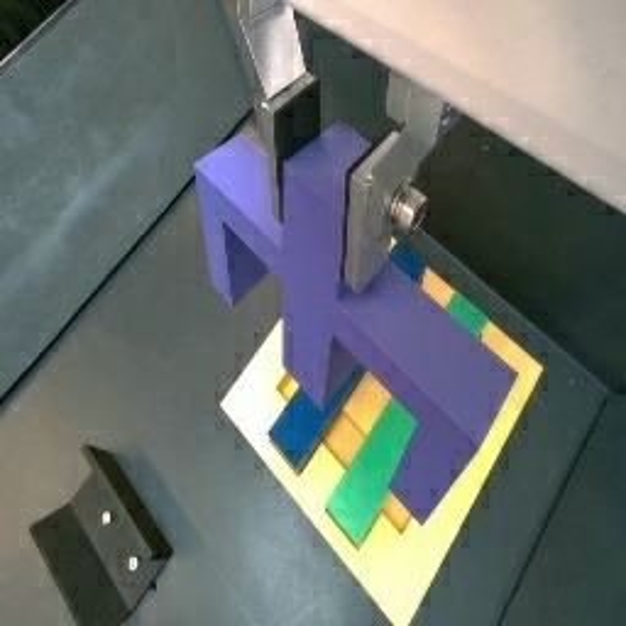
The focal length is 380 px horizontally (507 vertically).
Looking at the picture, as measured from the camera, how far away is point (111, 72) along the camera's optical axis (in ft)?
1.601

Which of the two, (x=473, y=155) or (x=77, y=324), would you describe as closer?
(x=473, y=155)

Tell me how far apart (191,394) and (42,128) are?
0.306m

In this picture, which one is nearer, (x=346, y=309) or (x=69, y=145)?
(x=346, y=309)

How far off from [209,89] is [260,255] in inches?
17.54

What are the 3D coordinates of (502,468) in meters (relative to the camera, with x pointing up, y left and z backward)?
(-0.122, -0.205, -0.396)

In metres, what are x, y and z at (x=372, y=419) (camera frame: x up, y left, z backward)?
(-0.078, -0.065, -0.372)

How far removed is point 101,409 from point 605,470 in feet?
1.789

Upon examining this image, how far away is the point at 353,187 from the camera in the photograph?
112 millimetres

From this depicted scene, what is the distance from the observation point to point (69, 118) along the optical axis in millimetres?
473

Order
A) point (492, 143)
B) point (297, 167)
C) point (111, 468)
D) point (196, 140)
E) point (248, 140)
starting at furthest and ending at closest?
point (196, 140)
point (111, 468)
point (492, 143)
point (248, 140)
point (297, 167)

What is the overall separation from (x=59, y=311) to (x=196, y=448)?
233 mm

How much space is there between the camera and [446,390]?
133mm

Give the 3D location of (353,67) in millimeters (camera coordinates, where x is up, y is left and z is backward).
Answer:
(217, -56, -447)

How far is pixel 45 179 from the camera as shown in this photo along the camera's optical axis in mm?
468

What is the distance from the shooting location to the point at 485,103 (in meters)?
0.068

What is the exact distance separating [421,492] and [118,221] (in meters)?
0.483

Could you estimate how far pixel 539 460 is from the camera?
1.295ft

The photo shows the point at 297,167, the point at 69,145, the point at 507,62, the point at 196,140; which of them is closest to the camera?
the point at 507,62

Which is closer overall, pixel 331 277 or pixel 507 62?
pixel 507 62

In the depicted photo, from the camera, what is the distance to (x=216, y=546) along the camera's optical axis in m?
0.403

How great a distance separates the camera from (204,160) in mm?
188

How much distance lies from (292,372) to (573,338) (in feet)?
1.186
